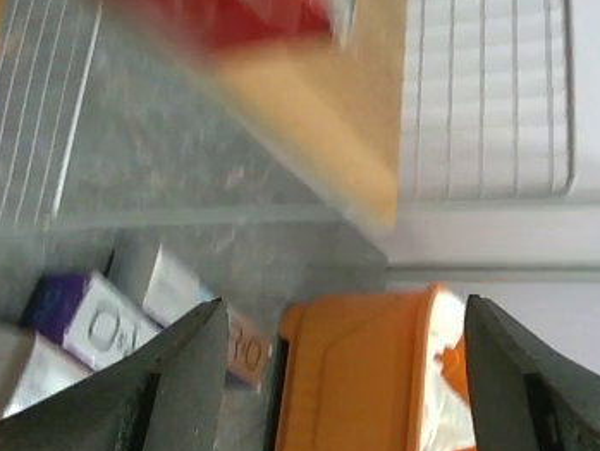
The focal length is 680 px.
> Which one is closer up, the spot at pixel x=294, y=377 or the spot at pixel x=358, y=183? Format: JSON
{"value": "spot at pixel x=358, y=183"}
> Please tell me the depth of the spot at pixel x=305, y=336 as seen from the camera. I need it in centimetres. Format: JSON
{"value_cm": 71.7}
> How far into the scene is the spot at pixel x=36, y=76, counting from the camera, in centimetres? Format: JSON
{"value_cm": 43.1}
